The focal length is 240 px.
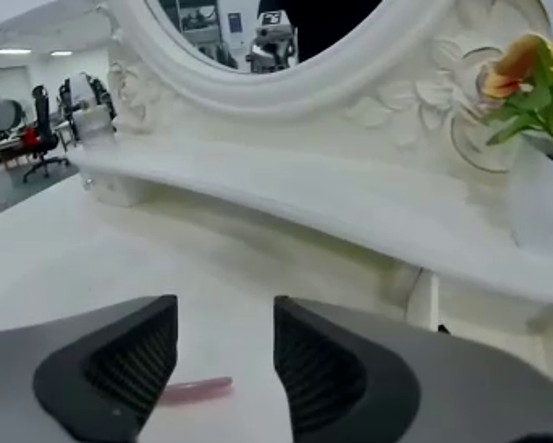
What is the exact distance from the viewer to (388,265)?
27.2cm

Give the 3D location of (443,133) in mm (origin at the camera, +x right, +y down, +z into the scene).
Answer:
(168, -79, 216)

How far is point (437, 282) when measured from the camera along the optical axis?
0.164m

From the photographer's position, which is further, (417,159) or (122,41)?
(122,41)

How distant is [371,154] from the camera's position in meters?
0.263

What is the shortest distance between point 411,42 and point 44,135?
3.626 metres

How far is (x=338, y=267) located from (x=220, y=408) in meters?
0.178

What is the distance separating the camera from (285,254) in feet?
0.959

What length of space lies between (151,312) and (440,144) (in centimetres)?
27.5

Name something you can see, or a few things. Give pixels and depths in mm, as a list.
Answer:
- pink stick [191,390]: 162 mm

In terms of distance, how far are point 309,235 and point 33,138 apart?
3693mm

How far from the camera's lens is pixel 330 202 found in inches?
8.24

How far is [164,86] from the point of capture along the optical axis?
320mm

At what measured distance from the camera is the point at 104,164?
30.2cm

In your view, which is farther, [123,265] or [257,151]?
[257,151]

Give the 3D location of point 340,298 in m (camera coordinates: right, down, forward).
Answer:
(0.063, 0.075, 0.242)

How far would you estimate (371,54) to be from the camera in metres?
0.195

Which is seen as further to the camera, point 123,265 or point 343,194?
point 123,265
